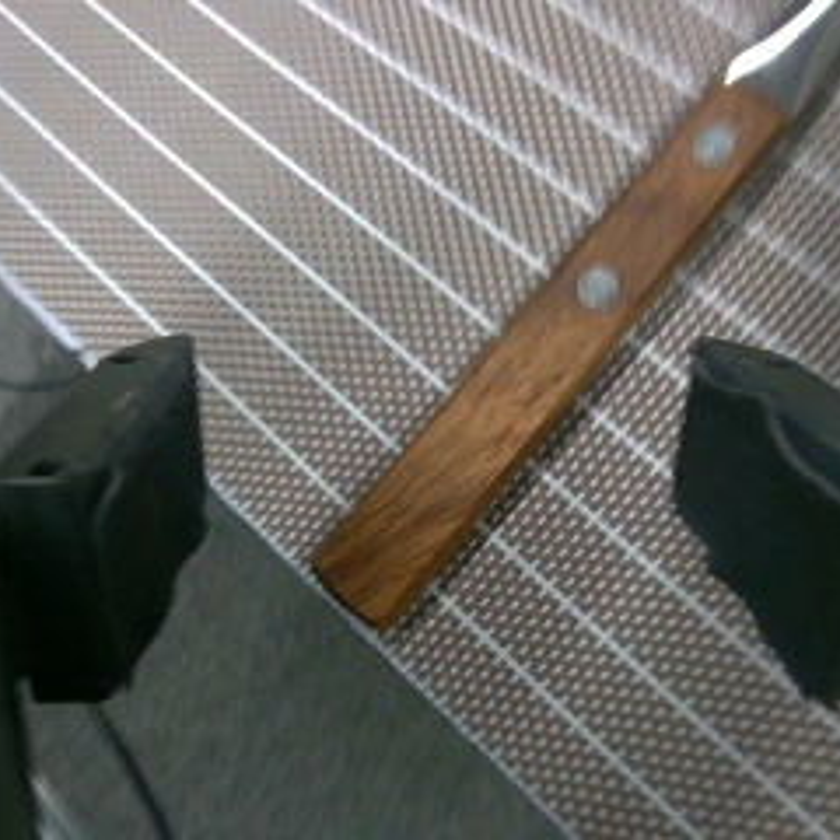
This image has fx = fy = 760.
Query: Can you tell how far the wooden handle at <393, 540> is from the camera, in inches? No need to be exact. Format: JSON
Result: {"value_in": 5}
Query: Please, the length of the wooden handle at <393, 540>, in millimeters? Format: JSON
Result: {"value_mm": 100}
